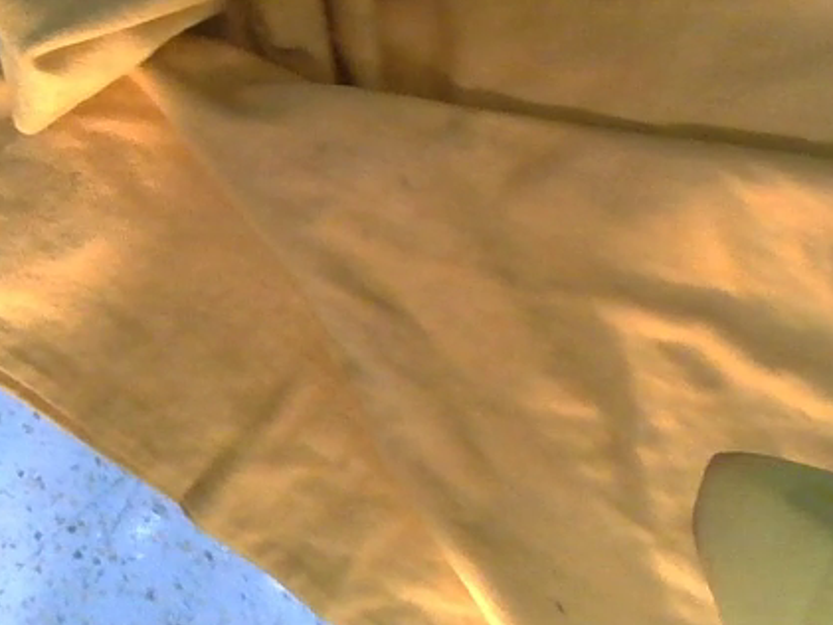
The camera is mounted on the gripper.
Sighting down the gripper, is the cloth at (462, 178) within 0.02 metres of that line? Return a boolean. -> False
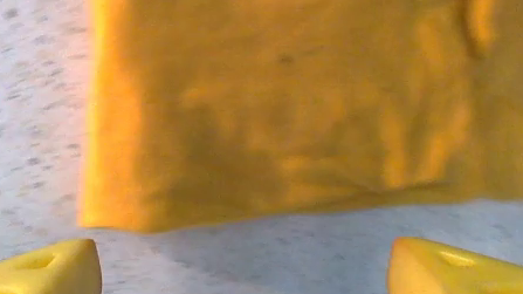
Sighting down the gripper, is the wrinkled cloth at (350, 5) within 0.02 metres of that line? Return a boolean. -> False
